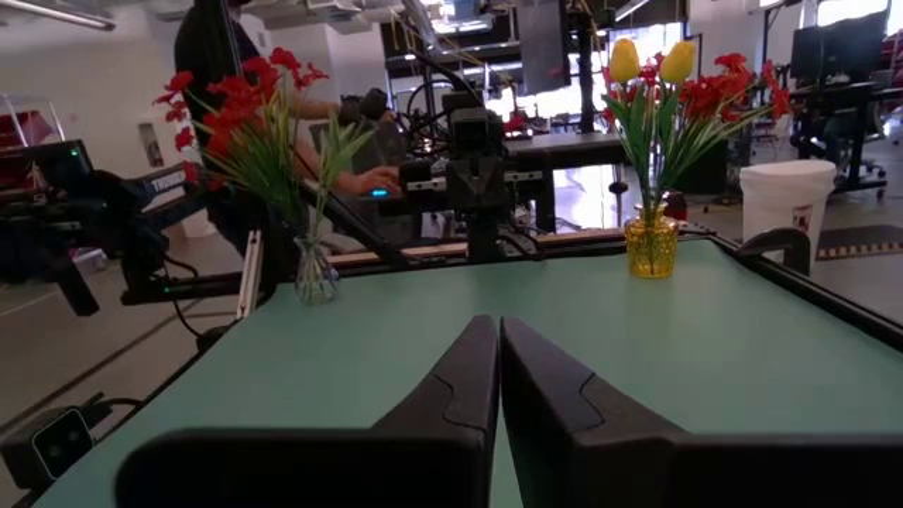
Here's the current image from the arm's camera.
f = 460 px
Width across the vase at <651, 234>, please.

The vase at <651, 234>: about 6 centimetres.

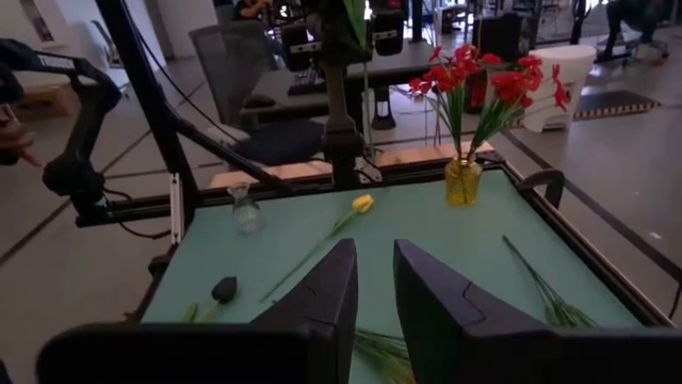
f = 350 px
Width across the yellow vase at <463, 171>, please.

The yellow vase at <463, 171>: about 6 centimetres.

